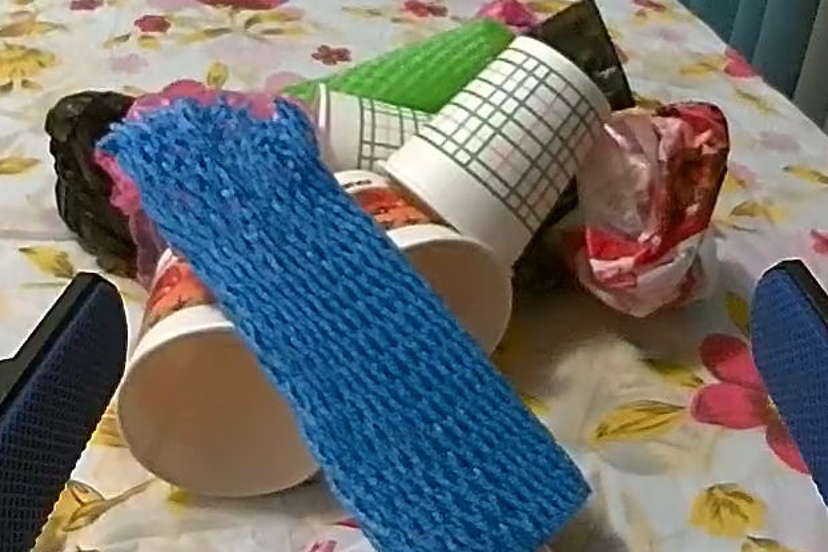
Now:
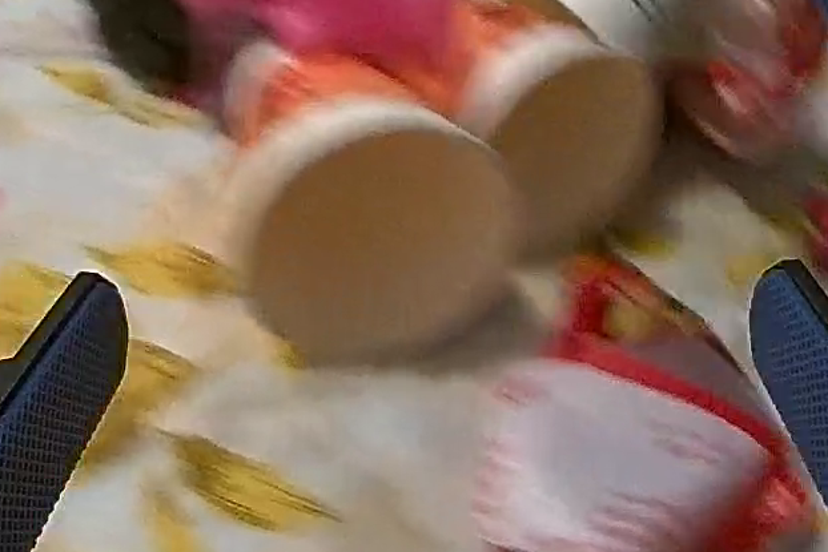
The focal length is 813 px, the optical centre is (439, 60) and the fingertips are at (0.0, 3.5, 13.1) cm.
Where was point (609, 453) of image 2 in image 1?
out of view
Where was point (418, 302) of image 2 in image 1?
[277, 461]
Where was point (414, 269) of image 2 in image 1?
[278, 435]
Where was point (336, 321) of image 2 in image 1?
[208, 472]
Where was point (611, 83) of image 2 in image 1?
[469, 272]
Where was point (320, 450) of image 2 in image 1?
out of view
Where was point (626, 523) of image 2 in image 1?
out of view
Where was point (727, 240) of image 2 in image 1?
[603, 395]
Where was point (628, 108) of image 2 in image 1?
[486, 290]
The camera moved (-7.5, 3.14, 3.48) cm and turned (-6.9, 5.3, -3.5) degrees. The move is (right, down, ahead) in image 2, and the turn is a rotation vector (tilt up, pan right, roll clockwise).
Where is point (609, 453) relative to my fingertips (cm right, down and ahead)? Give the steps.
In image 1: out of view, so can't triangulate
Depth by eye ≈ 14.5 cm
Right of the camera ≈ 3.4 cm
Down from the camera ≈ 7.8 cm
From the fingertips = (right, down, depth) − fingertips = (3.4, 7.8, 14.5) − (0.0, 3.5, 13.1) = (3.4, 4.3, 1.4) cm
Between the fingers? no
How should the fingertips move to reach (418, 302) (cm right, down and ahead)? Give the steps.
In image 1: (277, 461)
Lens distortion: too large to triangulate
Depth by eye ≈ 20.5 cm
Right of the camera ≈ -0.5 cm
Down from the camera ≈ 6.3 cm
From the fingertips = (right, down, depth) − fingertips = (-0.5, 6.3, 20.5) − (0.0, 3.5, 13.1) = (-0.5, 2.8, 7.4) cm
Between the fingers? no
